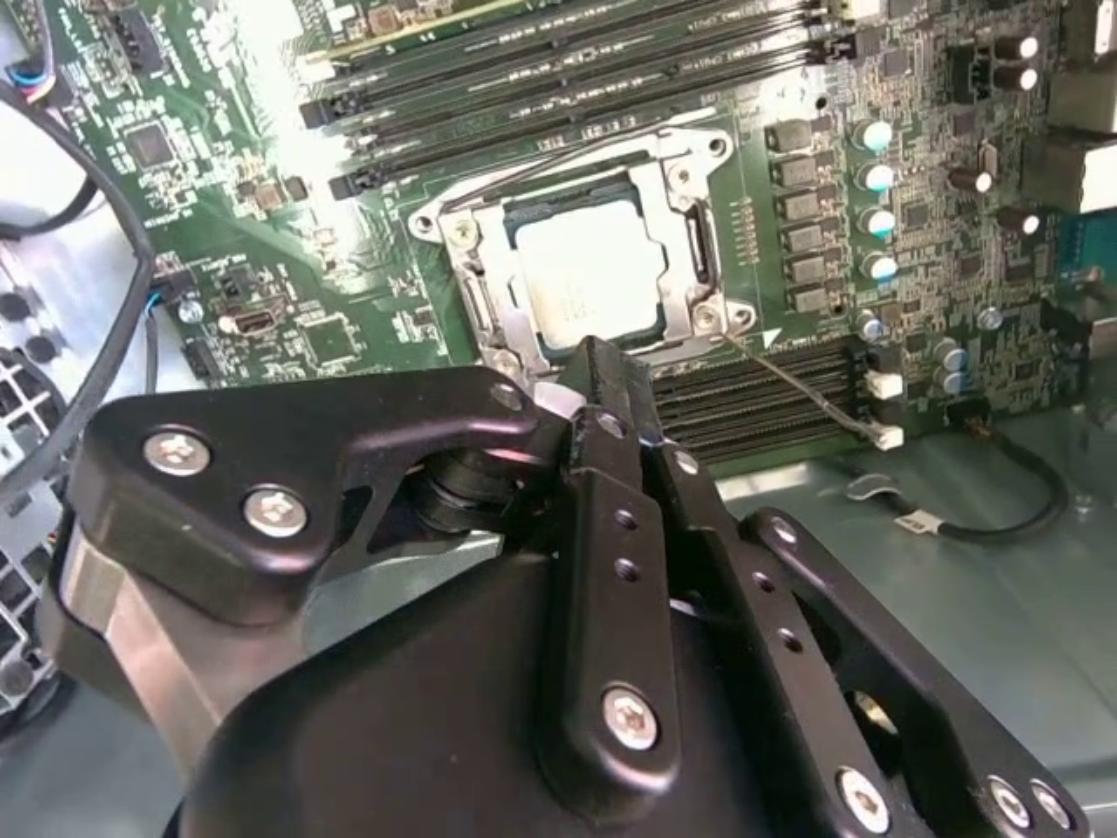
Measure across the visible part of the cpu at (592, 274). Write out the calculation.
Real span ≈ 4.5 cm
Edge pixels: (526, 289), (664, 258)
Apparent span = √((664 - 526)² + (289 - 258)²) = 141 px
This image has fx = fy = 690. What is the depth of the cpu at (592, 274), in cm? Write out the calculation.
Depth = focal length × real span / apparent span = 690 × 4.5 / 141 = 22.0 cm
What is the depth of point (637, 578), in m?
0.083
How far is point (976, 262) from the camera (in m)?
0.226
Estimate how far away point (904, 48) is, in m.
0.198
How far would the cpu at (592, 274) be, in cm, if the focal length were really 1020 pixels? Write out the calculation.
Depth = focal length × real span / apparent span = 1020 × 4.5 / 141 = 32.6 cm
